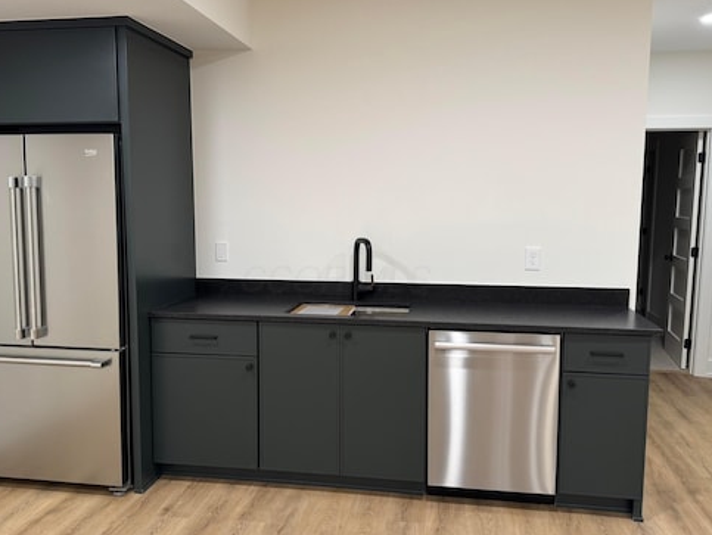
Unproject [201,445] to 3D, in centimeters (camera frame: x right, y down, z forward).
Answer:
(-75, 86, 326)

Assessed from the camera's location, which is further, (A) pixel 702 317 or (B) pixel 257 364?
(A) pixel 702 317

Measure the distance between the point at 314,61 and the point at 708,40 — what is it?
281cm

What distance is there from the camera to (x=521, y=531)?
286cm

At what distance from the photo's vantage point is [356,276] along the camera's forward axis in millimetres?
3519

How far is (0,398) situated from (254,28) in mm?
2245

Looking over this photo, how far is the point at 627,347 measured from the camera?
9.48ft

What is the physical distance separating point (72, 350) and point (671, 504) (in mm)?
2828

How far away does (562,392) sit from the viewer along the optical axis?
2950mm

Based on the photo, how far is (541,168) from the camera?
11.4ft

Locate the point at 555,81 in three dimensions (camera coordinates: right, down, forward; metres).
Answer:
(0.98, -0.91, 3.41)

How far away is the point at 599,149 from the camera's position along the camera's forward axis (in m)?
3.41

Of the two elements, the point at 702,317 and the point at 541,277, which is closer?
the point at 541,277

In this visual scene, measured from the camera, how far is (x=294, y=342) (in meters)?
3.14

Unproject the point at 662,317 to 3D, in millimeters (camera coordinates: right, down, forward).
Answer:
(2816, 463, 6376)

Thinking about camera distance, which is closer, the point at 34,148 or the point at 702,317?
the point at 34,148

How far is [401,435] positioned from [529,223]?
4.13ft

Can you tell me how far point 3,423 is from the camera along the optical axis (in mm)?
3212

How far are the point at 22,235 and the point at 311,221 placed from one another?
4.64 ft

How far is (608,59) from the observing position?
337 centimetres

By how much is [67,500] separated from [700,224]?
4641 millimetres
